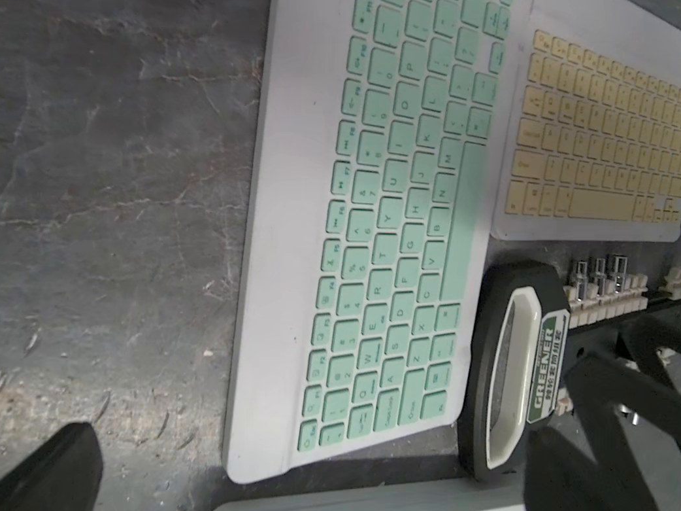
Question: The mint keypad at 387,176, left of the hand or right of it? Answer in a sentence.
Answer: I'm going with right.

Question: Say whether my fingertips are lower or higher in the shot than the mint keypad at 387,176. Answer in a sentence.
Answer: In the shot, the fingertips appear lower than the mint keypad at 387,176.

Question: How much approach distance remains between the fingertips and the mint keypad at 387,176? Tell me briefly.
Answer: Roughly 137 mm ahead of the tips.

